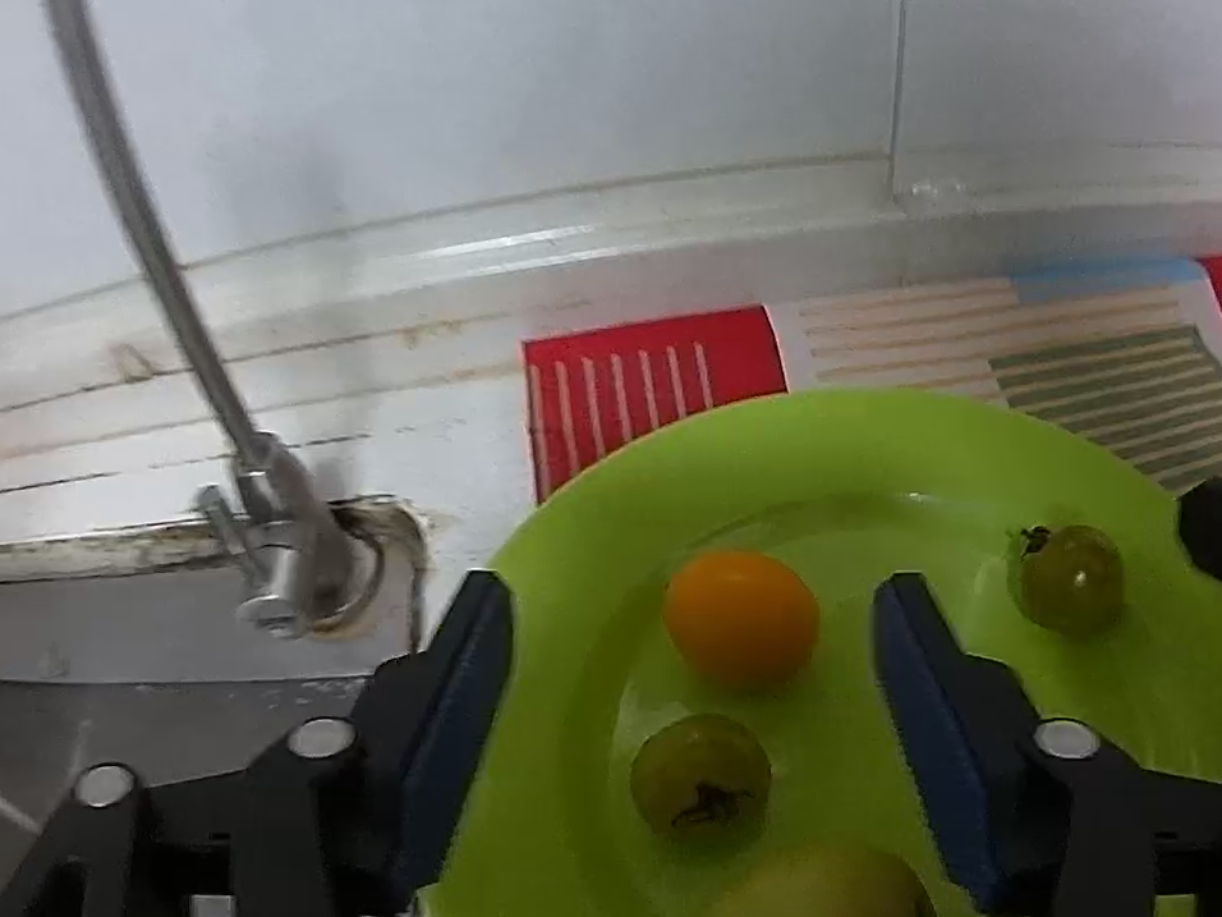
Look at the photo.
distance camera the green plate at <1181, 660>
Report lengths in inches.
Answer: Roughly 7 in.
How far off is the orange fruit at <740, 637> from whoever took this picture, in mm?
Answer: Roughly 167 mm.
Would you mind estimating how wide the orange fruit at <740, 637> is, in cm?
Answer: Roughly 4 cm.
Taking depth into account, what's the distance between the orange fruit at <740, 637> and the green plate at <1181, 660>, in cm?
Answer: Roughly 12 cm.
